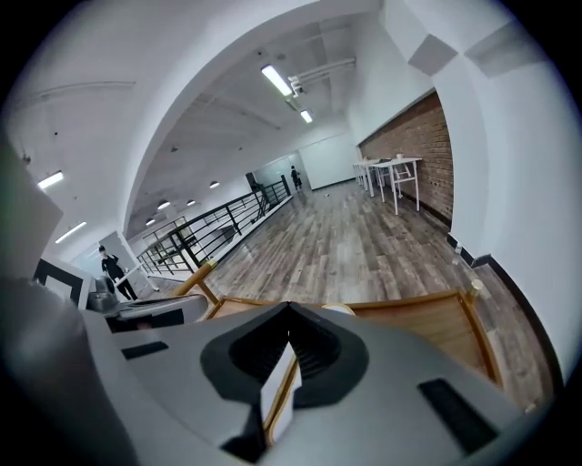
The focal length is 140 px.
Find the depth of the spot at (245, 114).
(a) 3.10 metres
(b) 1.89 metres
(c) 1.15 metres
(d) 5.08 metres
(a)
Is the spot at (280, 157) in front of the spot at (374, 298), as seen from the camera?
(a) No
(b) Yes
(a)
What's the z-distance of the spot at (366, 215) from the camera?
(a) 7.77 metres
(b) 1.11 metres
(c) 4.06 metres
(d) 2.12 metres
(d)
